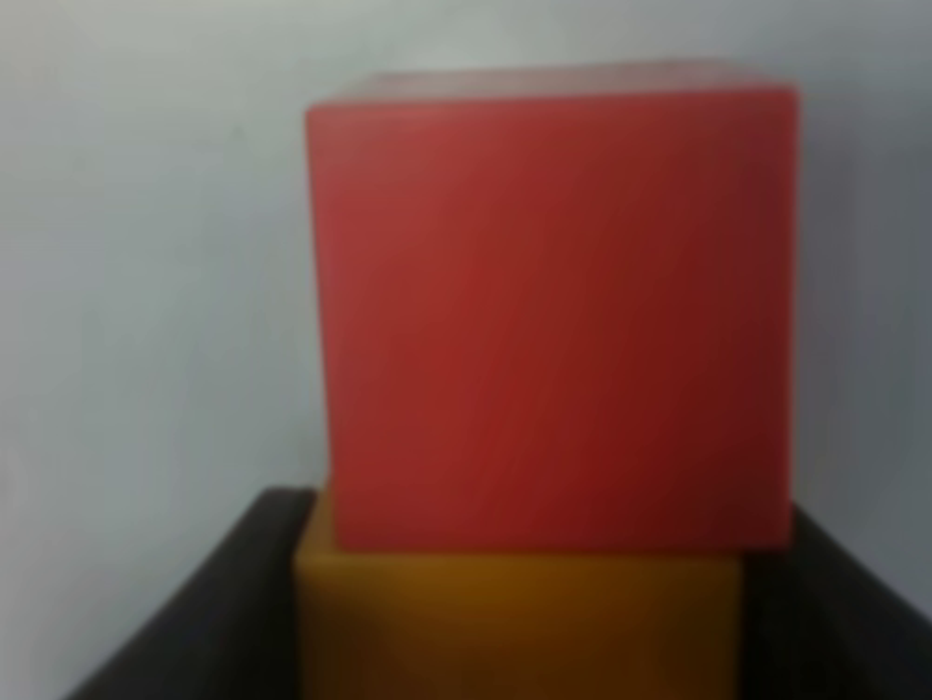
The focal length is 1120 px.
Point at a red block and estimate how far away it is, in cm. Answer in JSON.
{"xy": [555, 354], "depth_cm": 9.2}
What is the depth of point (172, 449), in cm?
13.4
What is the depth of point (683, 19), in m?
0.124
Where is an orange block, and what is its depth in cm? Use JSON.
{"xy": [518, 624], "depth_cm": 9.9}
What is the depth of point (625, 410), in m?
0.093
